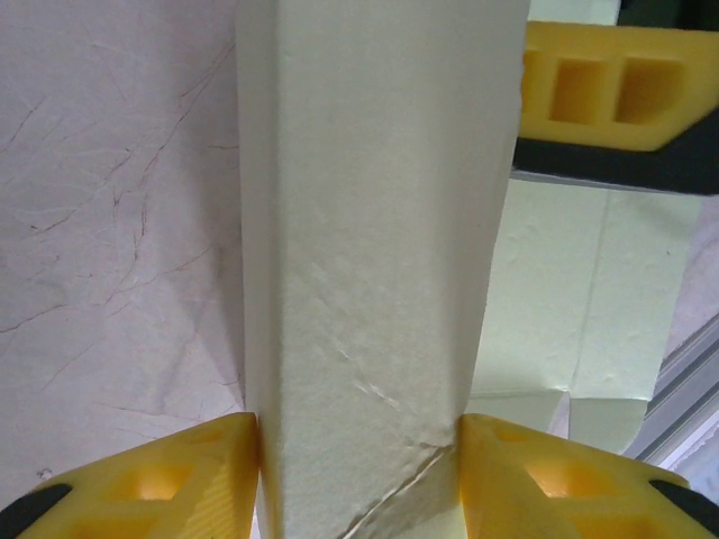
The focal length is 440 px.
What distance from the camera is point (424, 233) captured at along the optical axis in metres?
0.078

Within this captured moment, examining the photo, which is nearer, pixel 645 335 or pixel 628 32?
pixel 628 32

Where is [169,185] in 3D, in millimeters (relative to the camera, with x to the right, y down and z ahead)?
(-59, -28, 142)

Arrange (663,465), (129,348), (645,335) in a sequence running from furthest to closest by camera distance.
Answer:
(663,465) > (645,335) > (129,348)

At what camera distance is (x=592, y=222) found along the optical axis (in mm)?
200

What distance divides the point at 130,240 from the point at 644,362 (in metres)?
0.252

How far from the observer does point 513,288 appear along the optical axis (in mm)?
196

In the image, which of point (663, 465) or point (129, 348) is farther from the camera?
point (663, 465)

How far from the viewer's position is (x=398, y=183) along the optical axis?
2.93 inches

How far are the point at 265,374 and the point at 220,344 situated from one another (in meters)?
0.086

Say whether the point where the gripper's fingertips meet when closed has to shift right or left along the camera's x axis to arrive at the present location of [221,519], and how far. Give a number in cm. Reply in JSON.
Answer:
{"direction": "left", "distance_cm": 2.1}

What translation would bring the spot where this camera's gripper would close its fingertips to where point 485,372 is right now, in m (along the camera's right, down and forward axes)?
(0.061, 0.012, 0.111)

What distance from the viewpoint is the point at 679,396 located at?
0.841 ft

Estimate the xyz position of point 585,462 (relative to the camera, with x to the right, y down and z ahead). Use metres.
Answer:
(0.037, 0.030, 0.069)

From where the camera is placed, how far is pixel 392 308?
0.079m

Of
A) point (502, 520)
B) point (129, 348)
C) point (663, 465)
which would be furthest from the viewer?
point (663, 465)

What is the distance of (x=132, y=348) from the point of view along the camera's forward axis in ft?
0.496

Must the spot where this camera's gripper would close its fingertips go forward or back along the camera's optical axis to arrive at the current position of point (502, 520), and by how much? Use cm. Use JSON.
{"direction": "back", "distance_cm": 2.7}

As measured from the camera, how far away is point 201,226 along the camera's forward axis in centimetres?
14.8

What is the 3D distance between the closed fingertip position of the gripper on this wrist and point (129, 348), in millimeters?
97

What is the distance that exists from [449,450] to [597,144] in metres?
0.065

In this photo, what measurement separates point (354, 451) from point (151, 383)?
0.103 metres

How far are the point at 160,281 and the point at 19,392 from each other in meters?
0.058

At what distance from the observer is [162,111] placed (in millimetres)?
136

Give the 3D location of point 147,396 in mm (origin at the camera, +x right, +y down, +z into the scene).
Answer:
(-74, 45, 157)

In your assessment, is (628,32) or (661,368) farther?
(661,368)
